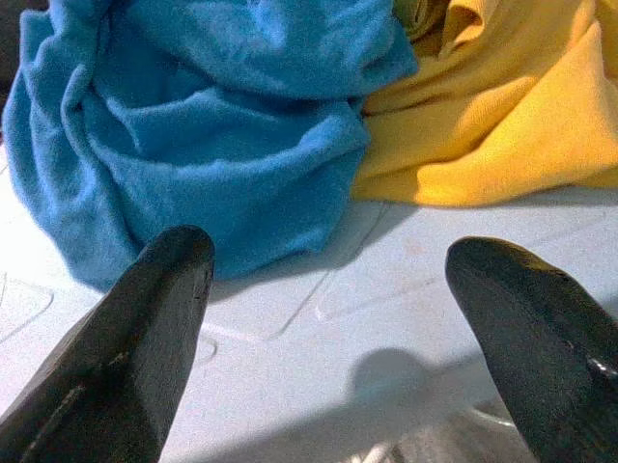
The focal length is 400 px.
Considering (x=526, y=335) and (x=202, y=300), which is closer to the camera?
(x=526, y=335)

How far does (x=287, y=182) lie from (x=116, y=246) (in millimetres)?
71

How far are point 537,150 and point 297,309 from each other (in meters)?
0.118

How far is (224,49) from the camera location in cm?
16.3

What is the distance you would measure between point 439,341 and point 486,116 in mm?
109

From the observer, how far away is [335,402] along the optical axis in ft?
0.404

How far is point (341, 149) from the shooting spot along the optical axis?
17.0cm

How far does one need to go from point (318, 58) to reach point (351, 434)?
5.66 inches

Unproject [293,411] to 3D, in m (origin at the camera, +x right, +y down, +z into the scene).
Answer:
(-0.006, 0.056, 0.122)

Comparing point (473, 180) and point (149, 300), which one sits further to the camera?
point (473, 180)

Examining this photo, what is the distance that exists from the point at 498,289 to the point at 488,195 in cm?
10.4

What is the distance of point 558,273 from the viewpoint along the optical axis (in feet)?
0.249

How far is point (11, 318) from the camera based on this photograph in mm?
159

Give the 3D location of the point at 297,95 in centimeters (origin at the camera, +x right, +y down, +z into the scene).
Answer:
(-0.6, -5.9, 16.9)

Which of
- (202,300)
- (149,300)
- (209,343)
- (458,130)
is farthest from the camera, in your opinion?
(458,130)

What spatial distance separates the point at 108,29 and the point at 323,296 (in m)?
0.146

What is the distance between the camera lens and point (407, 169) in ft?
0.626

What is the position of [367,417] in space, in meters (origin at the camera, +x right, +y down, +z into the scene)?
(0.018, 0.059, 0.126)

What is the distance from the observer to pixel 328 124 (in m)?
0.168

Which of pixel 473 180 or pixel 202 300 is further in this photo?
pixel 473 180

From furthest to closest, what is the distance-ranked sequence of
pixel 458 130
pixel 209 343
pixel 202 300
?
1. pixel 458 130
2. pixel 209 343
3. pixel 202 300

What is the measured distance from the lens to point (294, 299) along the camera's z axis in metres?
0.155

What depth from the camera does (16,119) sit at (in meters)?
0.161
